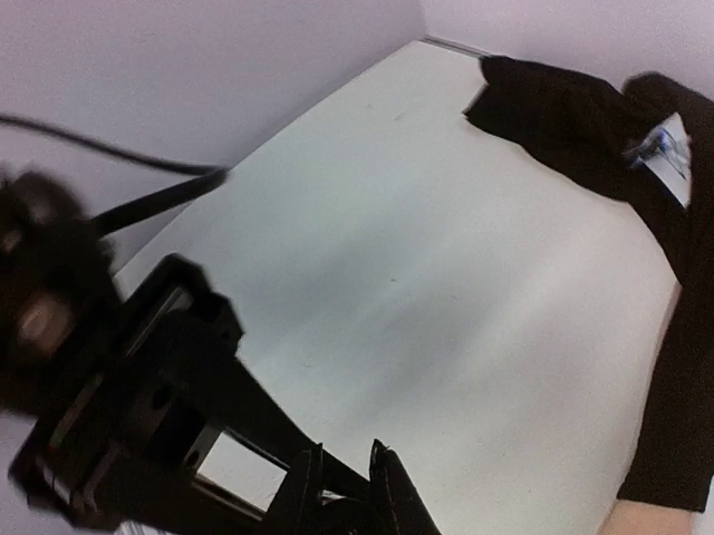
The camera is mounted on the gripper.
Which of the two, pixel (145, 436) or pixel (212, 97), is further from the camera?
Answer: pixel (212, 97)
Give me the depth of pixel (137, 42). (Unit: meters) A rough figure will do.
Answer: 0.39 m
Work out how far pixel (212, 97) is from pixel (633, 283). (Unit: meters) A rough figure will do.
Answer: 0.58 m
